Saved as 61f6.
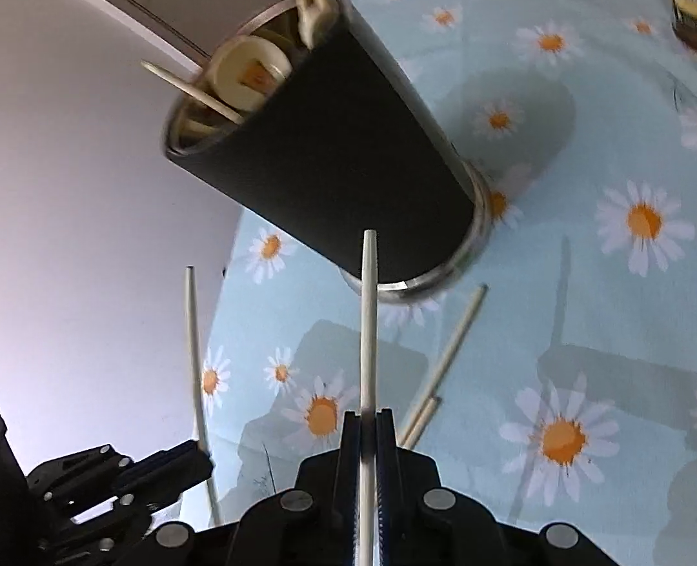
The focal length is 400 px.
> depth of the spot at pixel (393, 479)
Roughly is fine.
Roughly 8 centimetres from the viewpoint.
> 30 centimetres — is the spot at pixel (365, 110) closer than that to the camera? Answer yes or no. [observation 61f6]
yes
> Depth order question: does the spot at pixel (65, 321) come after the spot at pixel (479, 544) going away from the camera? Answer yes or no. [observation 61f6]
yes
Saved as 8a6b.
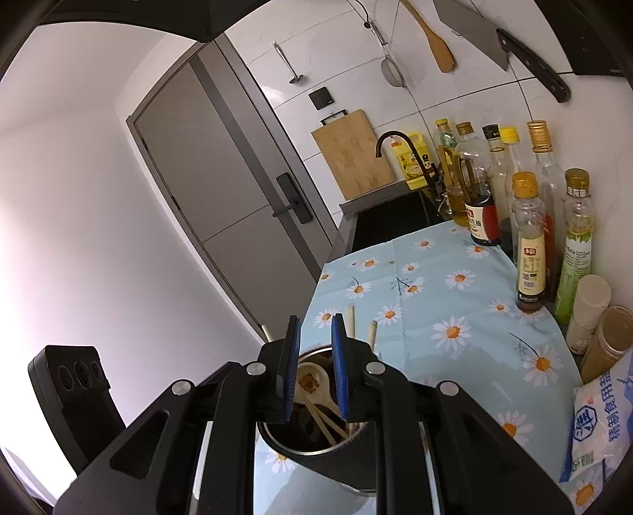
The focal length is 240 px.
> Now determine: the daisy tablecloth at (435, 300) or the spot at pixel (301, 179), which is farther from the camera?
The more distant is the spot at pixel (301, 179).
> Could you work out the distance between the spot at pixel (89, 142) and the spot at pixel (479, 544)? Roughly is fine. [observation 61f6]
Close to 154 centimetres.
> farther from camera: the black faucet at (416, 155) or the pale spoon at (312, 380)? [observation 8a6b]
I think the black faucet.
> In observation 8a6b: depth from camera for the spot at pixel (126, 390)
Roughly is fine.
84 centimetres from the camera.
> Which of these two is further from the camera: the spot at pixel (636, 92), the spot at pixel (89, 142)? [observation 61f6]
The spot at pixel (89, 142) is the more distant one.
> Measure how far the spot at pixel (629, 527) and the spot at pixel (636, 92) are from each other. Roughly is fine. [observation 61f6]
approx 28 centimetres
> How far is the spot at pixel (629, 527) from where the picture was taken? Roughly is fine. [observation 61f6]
Close to 13 centimetres.
